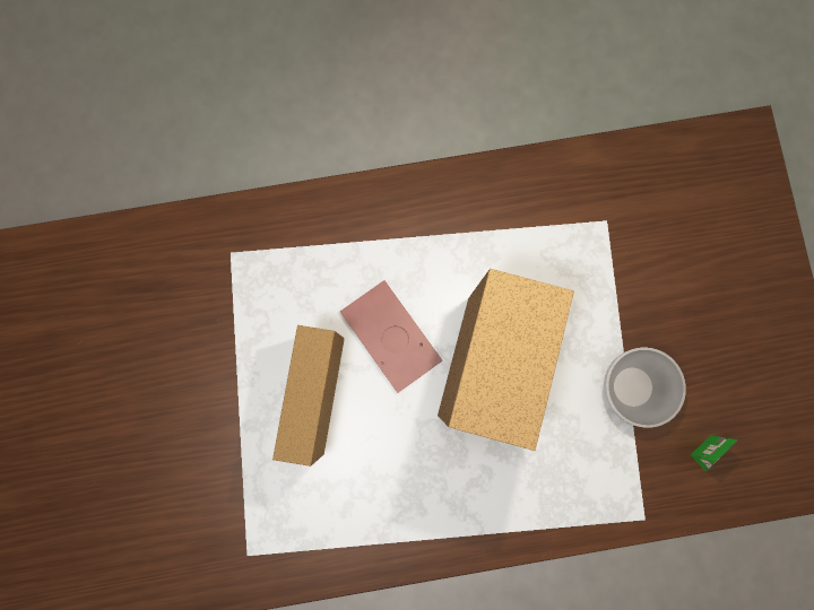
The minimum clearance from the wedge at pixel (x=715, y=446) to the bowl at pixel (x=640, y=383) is 70 mm.
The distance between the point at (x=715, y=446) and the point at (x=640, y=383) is 126 mm.
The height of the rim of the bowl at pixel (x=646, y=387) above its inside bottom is 50 mm.
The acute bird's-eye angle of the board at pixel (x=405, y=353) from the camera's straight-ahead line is 36°.
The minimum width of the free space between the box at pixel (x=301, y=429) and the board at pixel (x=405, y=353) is 17 mm.
